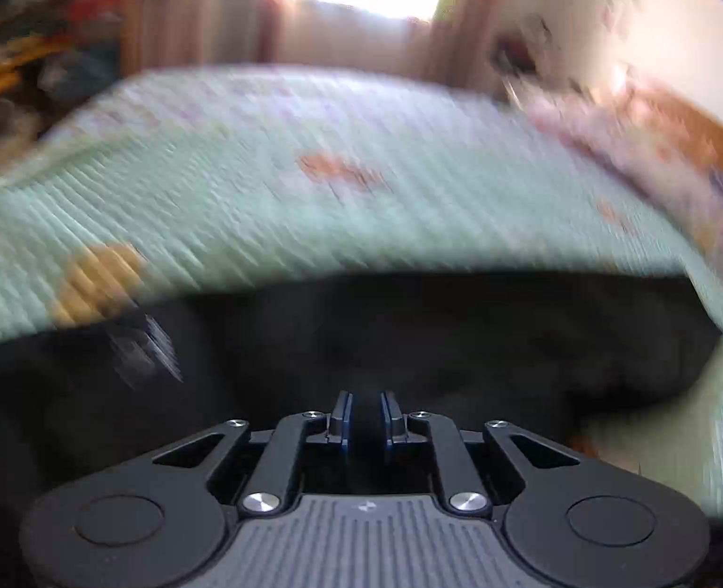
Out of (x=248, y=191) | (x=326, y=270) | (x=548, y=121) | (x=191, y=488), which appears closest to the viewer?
(x=191, y=488)

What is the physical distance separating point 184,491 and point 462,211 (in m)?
0.393

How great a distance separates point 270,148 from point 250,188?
12.8 centimetres

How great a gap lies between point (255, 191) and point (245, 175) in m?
0.044

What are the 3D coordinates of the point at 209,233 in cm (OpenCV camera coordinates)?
(-12.7, -5.2, 27.6)

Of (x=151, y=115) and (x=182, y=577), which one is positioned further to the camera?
(x=151, y=115)

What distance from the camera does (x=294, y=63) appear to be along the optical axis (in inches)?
65.44

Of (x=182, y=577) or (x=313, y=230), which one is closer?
(x=182, y=577)

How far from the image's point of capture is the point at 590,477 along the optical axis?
6.0cm

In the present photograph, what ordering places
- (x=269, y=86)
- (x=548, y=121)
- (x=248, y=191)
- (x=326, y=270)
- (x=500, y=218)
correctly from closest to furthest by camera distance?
(x=326, y=270), (x=248, y=191), (x=500, y=218), (x=269, y=86), (x=548, y=121)

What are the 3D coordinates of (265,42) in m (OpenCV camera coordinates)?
(-0.523, -1.378, 1.519)

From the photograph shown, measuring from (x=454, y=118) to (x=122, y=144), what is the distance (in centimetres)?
76.9

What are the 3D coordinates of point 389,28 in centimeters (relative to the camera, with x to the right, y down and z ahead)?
(15.7, -158.9, 166.2)

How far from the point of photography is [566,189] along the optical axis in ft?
1.961

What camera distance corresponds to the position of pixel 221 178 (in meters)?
0.356

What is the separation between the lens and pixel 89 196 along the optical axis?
0.964ft

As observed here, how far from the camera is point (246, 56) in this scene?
151.3 centimetres

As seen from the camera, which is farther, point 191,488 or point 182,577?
point 191,488

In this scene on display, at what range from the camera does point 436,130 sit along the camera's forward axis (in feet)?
2.189

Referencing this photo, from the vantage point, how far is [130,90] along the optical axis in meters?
0.681

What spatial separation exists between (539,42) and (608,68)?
520 millimetres

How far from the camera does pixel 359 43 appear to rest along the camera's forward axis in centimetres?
169.0

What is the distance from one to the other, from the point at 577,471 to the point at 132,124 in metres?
0.714
